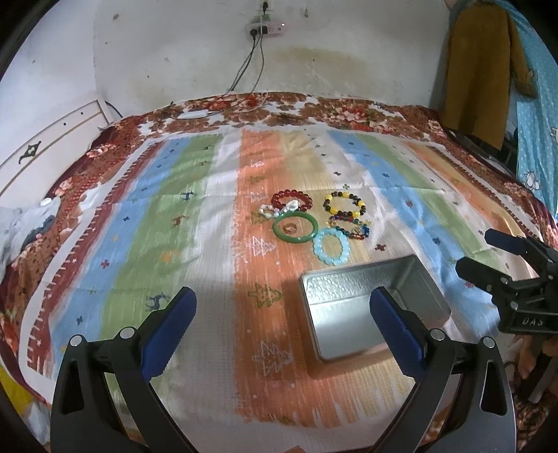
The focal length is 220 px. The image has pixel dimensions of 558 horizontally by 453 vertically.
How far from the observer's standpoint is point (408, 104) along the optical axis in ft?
3.33

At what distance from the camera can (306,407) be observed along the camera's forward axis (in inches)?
5.99

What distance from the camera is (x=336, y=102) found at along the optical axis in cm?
93.8

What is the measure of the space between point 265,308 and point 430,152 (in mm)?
935

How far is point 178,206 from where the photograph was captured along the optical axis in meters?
0.38

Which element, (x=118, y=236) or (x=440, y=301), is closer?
(x=440, y=301)

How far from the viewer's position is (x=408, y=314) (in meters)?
0.08

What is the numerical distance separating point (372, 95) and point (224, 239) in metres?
1.21

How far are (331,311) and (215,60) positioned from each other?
45.29 inches

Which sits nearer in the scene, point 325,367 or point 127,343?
point 127,343

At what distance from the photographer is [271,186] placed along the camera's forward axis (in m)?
0.44

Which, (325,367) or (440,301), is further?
(440,301)

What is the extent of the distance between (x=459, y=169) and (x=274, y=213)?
83.4 centimetres

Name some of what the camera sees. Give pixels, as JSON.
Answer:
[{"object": "multicolour bead bracelet", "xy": [349, 228]}, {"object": "green bangle", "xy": [295, 227]}, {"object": "pale blue bead bracelet", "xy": [331, 246]}, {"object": "open metal tin", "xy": [369, 307]}, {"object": "yellow-and-dark bead bracelet", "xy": [345, 206]}, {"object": "red bead bracelet", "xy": [291, 199]}]

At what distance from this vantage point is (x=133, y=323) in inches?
7.89

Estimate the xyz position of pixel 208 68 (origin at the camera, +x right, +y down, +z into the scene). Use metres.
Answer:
(-0.370, -0.810, 0.798)

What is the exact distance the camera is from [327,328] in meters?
0.22

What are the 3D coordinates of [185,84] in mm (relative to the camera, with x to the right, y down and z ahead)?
(-504, -749, 833)
